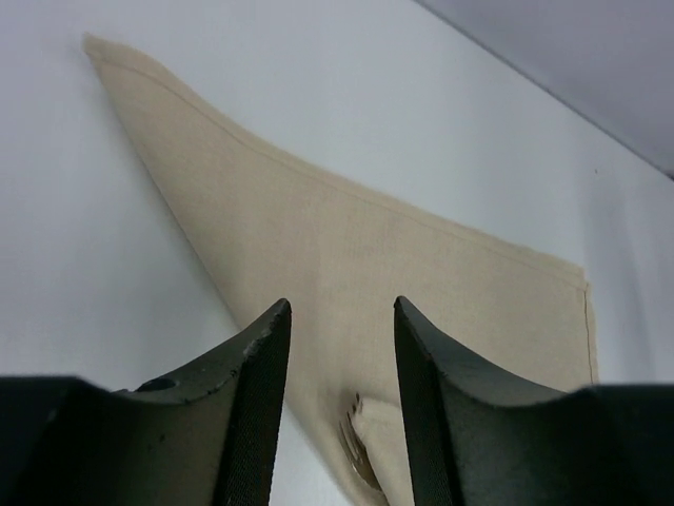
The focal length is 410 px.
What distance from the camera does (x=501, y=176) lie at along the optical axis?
0.406 m

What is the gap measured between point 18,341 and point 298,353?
0.425 feet

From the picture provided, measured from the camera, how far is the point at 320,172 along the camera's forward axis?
0.917 ft

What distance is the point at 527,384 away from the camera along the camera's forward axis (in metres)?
0.079

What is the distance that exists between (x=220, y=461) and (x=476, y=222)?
333 millimetres

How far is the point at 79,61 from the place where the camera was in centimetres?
21.0

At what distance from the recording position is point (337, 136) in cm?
29.6

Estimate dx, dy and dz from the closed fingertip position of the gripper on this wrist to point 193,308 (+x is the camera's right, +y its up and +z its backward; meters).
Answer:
(-0.075, -0.009, -0.061)

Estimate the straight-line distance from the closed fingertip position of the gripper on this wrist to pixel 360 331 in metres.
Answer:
0.121

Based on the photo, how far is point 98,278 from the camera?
19.0 centimetres

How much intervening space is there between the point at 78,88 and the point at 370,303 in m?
0.203

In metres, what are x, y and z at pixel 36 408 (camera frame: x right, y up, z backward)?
(-0.025, -0.012, -0.033)

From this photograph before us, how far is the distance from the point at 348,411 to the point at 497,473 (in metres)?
0.199

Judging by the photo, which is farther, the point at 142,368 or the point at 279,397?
the point at 142,368

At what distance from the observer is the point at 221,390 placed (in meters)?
0.072

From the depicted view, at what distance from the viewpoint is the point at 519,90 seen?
47.3 cm

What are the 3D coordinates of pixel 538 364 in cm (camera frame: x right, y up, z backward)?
(17.4, -9.7, -36.6)

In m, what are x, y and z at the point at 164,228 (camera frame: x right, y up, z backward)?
(-0.092, 0.014, -0.212)

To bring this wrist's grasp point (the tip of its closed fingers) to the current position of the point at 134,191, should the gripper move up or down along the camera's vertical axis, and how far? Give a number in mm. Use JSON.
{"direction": "up", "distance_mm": 51}

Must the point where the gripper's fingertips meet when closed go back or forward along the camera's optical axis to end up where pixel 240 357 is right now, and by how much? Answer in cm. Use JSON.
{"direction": "back", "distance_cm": 5.8}

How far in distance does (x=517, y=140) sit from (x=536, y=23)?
0.424 ft

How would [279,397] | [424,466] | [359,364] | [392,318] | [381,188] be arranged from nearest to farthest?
[424,466] < [279,397] < [359,364] < [392,318] < [381,188]

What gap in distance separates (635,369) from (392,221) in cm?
37.5

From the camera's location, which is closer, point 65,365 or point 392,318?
point 65,365

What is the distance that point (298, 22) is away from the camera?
0.304 m

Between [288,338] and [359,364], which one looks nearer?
[288,338]

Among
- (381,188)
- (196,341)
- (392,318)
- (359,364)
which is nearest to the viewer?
(196,341)
